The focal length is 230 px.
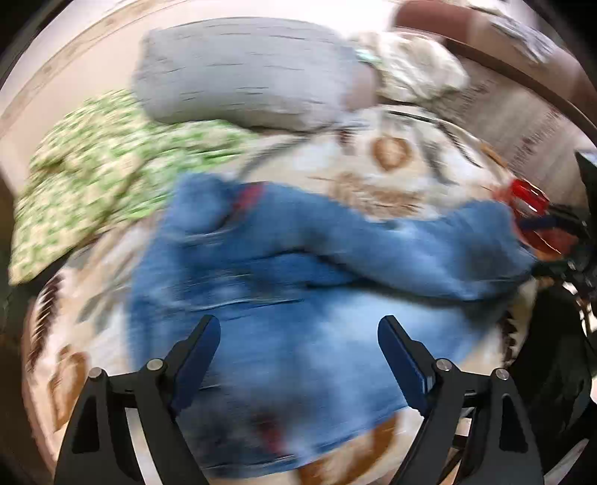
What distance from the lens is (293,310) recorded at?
20.9 cm

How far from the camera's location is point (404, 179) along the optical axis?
1.217 ft

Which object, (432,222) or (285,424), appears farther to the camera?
(432,222)

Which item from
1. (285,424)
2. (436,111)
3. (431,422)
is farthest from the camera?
(436,111)

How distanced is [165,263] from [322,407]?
0.695 ft

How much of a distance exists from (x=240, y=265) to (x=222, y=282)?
0.025m

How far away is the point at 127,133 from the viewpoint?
0.322 meters

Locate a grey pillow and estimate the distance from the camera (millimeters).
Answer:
[243, 71], 367 millimeters

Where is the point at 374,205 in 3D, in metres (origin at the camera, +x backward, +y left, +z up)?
(-0.333, -0.119, 0.078)

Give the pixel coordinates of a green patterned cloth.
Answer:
[93, 168]

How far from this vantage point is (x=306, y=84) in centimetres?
40.0

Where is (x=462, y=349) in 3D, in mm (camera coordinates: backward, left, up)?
(-193, -187, -105)

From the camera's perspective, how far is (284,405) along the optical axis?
152mm

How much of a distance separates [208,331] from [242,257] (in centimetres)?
13.1

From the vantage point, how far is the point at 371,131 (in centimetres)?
47.7

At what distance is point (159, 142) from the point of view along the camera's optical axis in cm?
37.8

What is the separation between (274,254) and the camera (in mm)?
225

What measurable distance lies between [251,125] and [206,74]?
175 millimetres

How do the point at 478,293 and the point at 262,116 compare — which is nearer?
the point at 478,293
